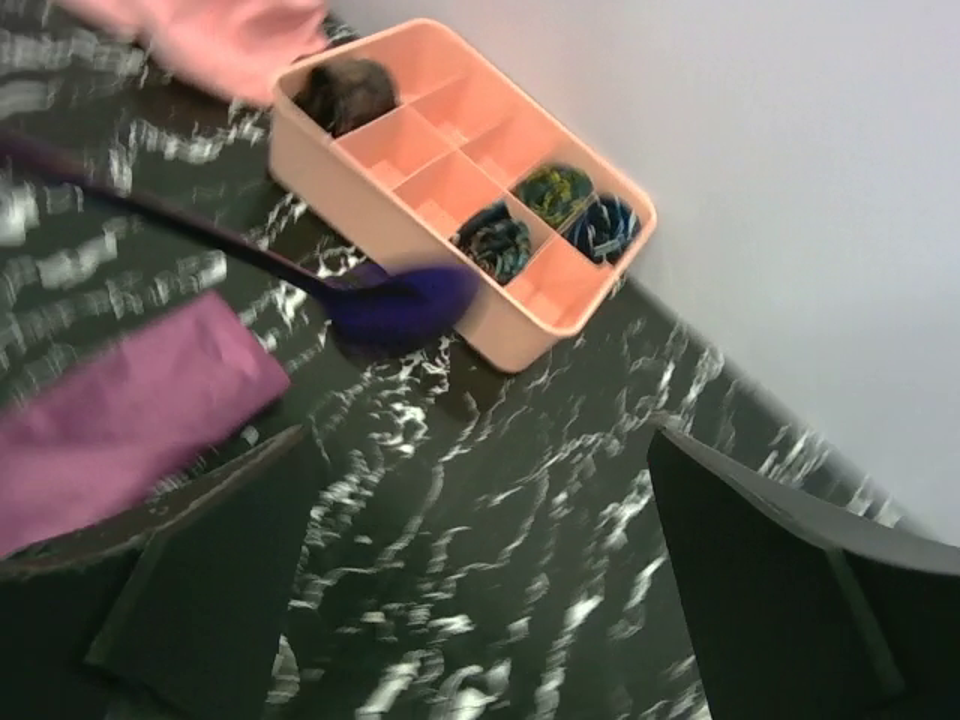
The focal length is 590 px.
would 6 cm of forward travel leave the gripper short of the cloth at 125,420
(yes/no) Yes
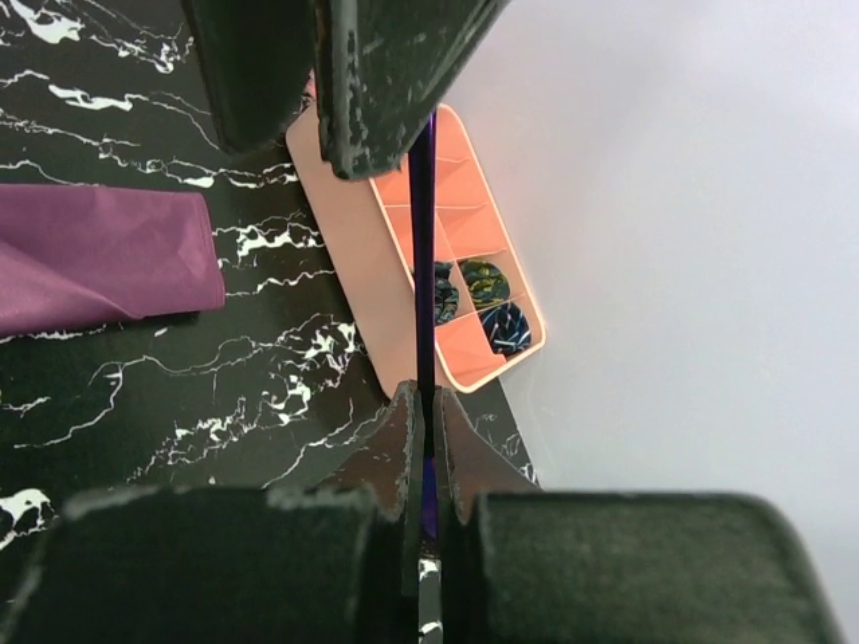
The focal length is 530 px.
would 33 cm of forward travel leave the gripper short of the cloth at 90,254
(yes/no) No
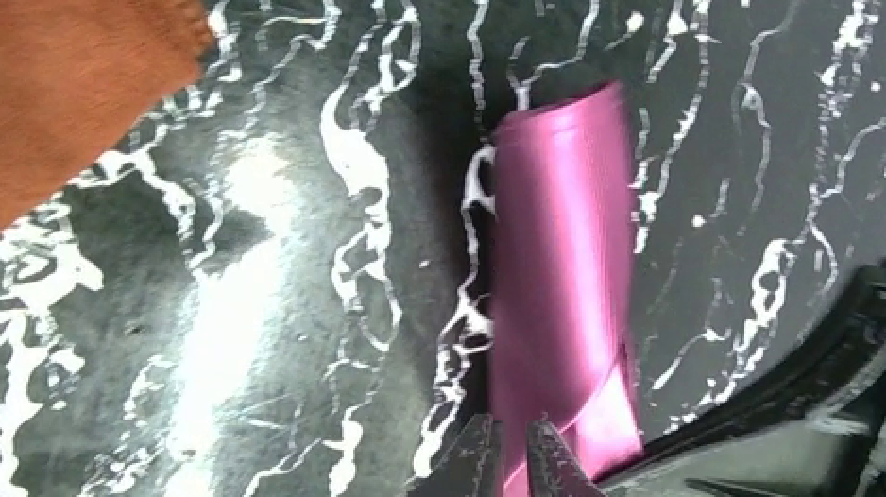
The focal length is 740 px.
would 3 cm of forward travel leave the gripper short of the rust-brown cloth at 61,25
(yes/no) Yes
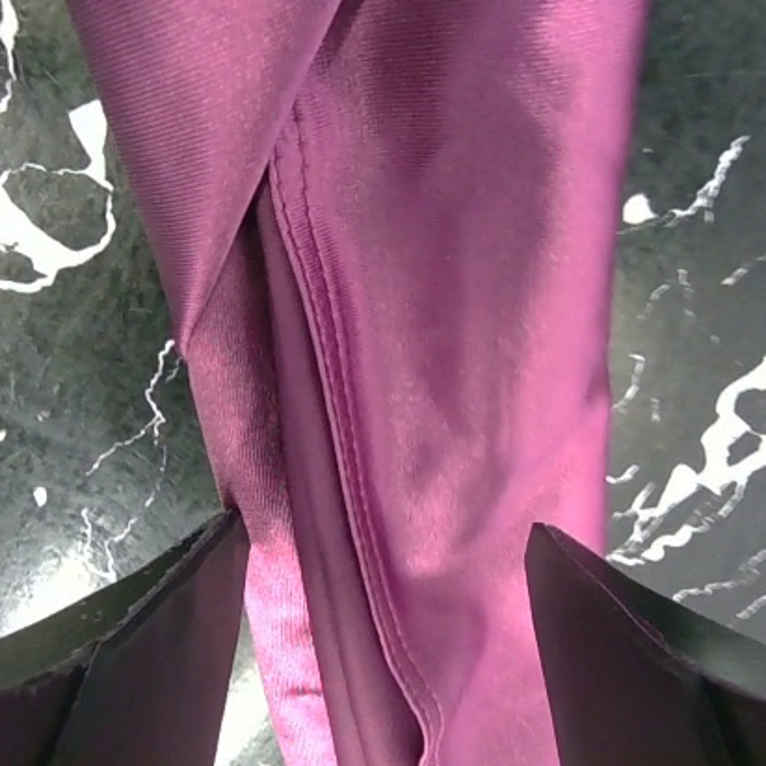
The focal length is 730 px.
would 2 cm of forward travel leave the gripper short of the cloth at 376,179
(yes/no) Yes
